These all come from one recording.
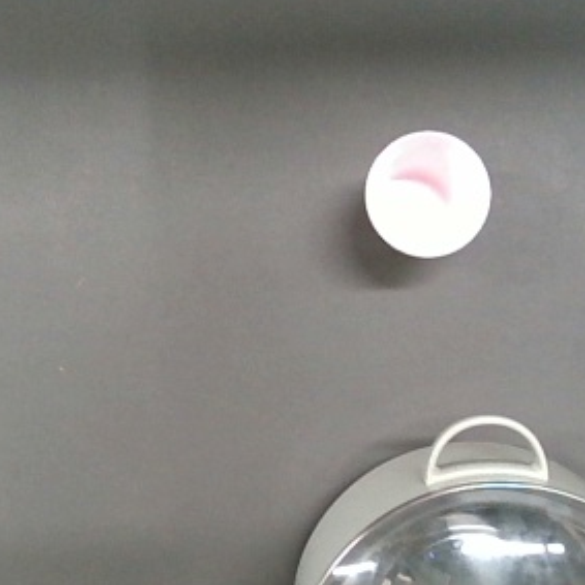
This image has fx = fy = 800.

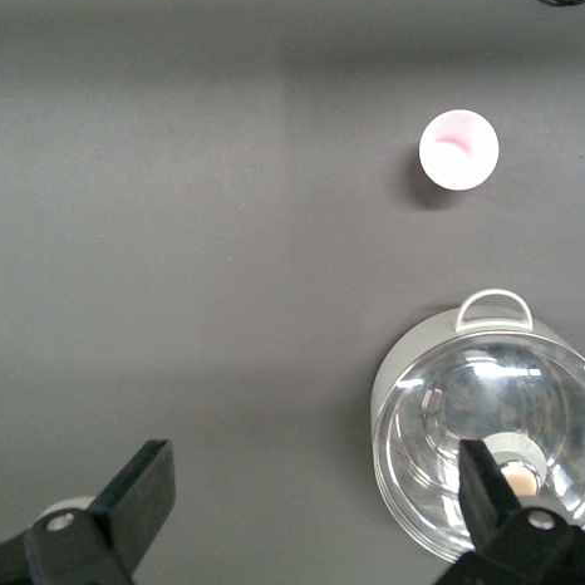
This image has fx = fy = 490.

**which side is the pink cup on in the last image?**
right

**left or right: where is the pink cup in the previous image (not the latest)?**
right

